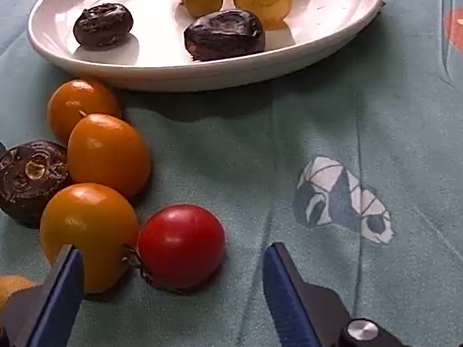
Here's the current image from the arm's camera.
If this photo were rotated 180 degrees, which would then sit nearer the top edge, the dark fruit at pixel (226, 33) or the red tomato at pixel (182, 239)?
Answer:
the red tomato
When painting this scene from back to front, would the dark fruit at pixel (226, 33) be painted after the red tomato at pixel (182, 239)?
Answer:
no
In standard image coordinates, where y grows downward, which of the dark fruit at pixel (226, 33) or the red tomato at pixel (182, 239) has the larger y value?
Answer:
the red tomato
